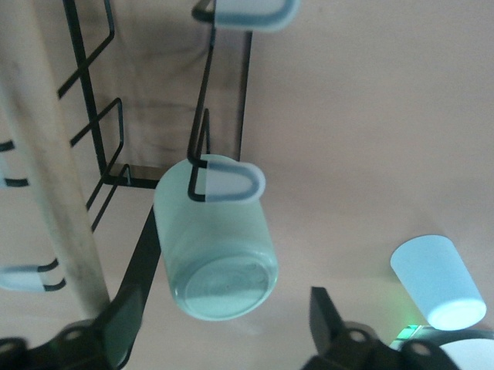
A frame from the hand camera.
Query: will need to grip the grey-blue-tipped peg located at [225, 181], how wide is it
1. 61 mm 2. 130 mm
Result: 1.
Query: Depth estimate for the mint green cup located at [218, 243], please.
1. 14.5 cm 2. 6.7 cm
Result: 1.
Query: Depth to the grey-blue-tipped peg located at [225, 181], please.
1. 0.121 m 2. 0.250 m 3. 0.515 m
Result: 1.
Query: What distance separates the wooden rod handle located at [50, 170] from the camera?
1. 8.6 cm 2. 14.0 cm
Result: 1.
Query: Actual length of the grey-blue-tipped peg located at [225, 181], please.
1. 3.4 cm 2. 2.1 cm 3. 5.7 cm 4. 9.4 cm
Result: 4.
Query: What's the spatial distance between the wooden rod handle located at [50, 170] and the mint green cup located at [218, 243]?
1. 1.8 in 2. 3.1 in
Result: 2.
